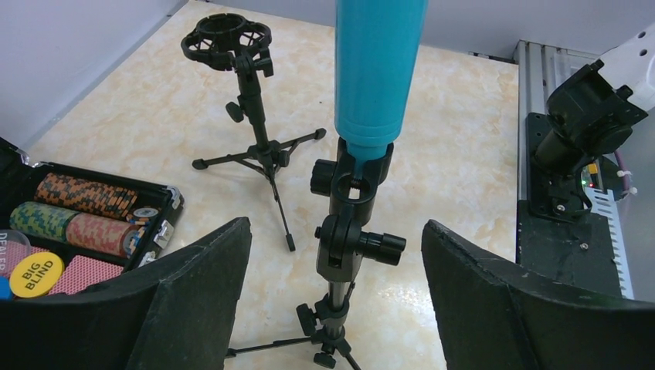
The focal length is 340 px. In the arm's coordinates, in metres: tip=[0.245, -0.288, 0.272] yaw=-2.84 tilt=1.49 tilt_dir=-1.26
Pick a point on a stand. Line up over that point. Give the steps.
Stand: pixel (212, 45)
Going straight down, the gripper lands at: (332, 228)
Offset right in the image ~ -0.126 m
Offset up in the image ~ 0.244 m
Image right, in the arm's axes = (cos(yaw), sin(yaw)) = (cos(-2.84), sin(-2.84)) = (-0.955, -0.297)
Image up, in the arm's axes = (-sin(yaw), cos(yaw)) = (0.297, -0.955)
Move = offset right * image right + offset up * image up = -0.126 * (-0.955, -0.297) + 0.244 * (0.297, -0.955) = (0.193, -0.196) m
New position = tip + move = (0.245, -0.288) + (0.193, -0.196) = (0.438, -0.484) m
Distance to move = sqrt(0.193**2 + (-0.196)**2) = 0.275 m
Lined up before the move (within 0.02 m)? 0.275 >= 0.02, so no
